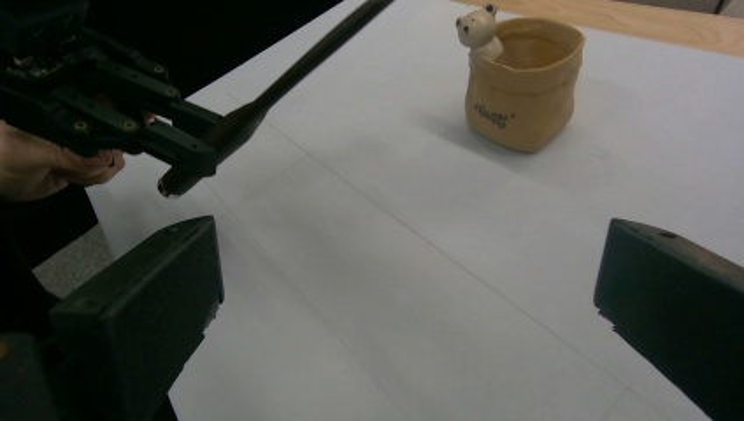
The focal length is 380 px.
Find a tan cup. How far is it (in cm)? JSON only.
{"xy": [520, 86], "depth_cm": 26.2}
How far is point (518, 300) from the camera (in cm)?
23.7
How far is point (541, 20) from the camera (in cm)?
28.8
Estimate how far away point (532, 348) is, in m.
0.22
